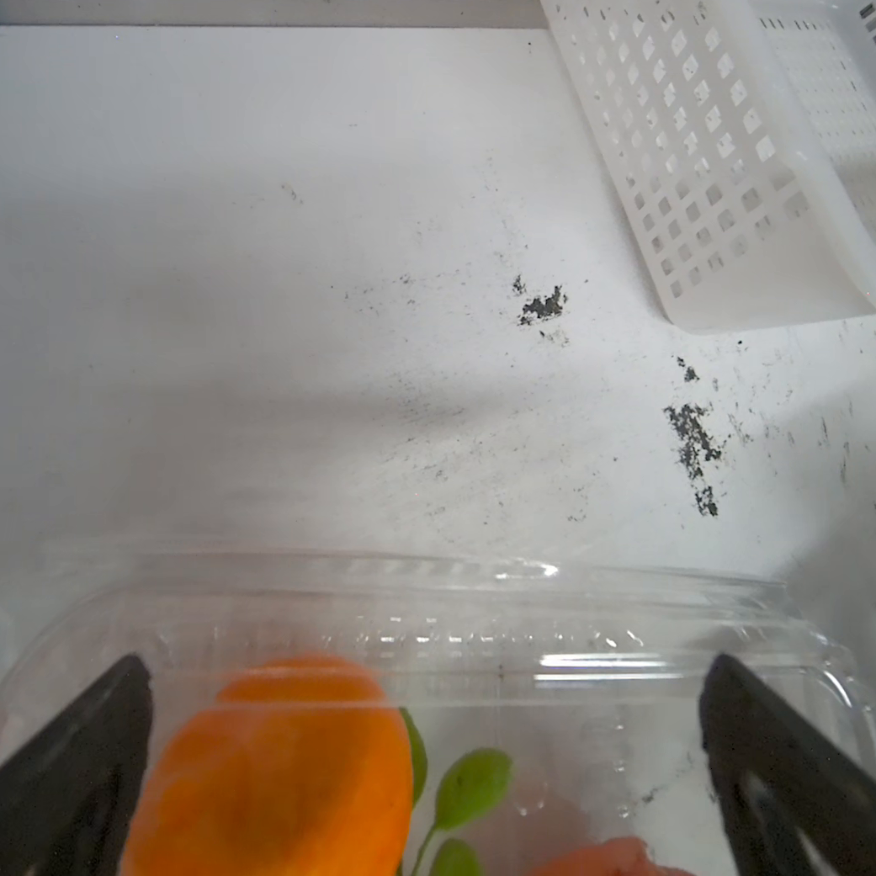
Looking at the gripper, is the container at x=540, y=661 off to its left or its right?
right
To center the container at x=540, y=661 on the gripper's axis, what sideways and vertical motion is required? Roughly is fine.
right 4 cm, down 9 cm
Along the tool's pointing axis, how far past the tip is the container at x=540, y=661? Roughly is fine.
7 cm
